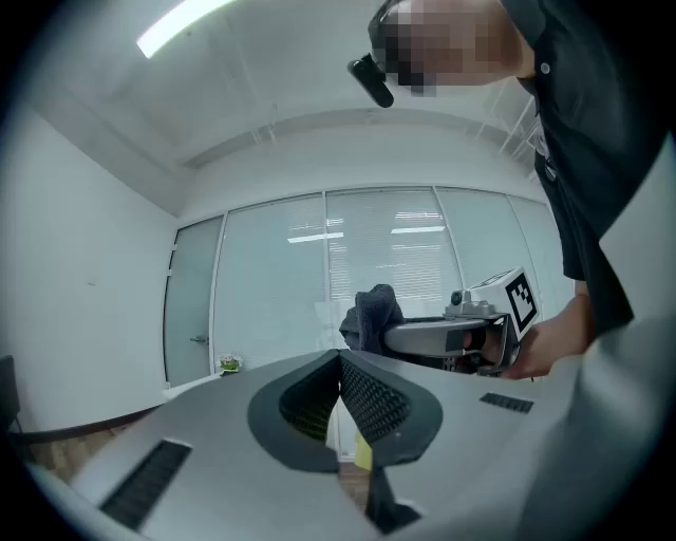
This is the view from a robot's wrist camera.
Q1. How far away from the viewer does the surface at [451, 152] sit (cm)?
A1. 136.3 centimeters

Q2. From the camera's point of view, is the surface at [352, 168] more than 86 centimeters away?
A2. yes

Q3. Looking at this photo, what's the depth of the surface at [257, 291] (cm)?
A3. 124.6 centimeters

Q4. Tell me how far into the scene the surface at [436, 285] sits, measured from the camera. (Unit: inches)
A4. 42.3 inches

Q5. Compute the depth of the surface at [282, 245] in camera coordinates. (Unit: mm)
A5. 1314 millimeters

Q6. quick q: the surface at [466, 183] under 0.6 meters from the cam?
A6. no

